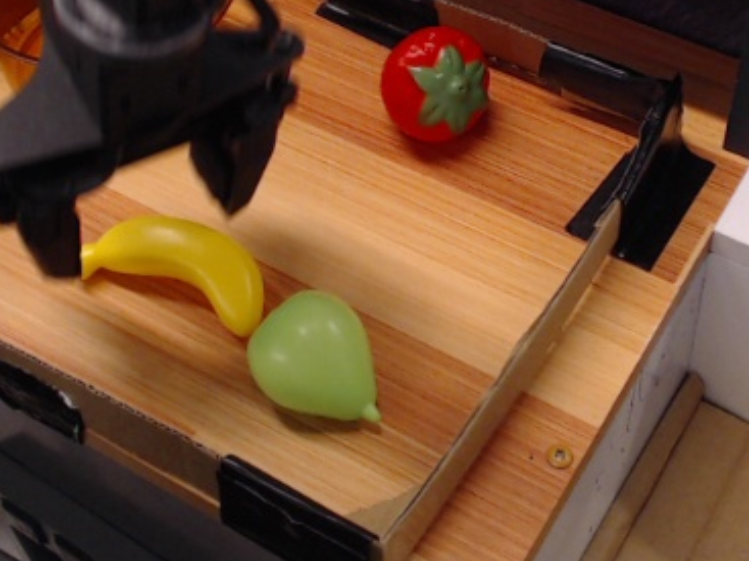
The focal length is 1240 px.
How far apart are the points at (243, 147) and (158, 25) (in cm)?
8.0
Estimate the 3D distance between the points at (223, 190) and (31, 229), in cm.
7.3
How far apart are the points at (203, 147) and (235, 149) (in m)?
0.032
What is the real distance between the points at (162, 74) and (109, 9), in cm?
2.8
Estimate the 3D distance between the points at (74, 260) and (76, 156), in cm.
3.8
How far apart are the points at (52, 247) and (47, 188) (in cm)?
2.5
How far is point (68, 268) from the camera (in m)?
0.372
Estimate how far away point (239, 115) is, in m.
0.371
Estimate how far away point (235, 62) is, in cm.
35.9
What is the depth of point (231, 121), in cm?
37.1
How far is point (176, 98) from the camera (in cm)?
33.8
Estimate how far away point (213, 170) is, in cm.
40.4
